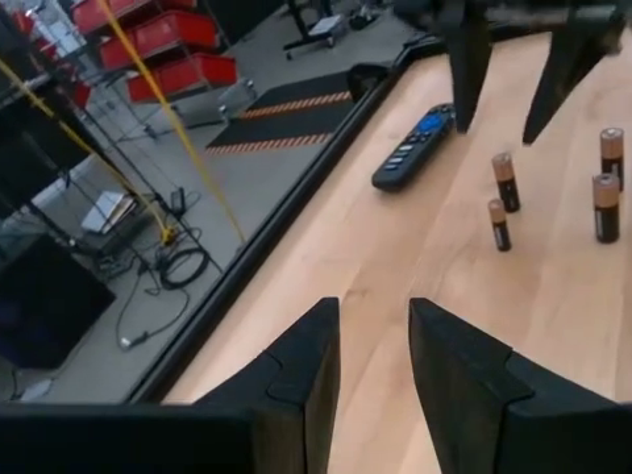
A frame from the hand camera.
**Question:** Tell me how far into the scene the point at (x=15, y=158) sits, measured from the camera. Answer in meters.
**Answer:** 2.447 m

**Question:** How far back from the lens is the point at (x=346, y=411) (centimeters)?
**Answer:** 26.4 cm

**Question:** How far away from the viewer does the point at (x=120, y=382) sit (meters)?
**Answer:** 1.756 m

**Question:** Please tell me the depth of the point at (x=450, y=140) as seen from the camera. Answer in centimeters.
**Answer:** 44.0 cm

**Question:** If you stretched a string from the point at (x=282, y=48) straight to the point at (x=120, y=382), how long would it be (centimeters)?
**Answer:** 385.1 cm

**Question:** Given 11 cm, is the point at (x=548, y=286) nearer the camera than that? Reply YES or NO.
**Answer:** NO

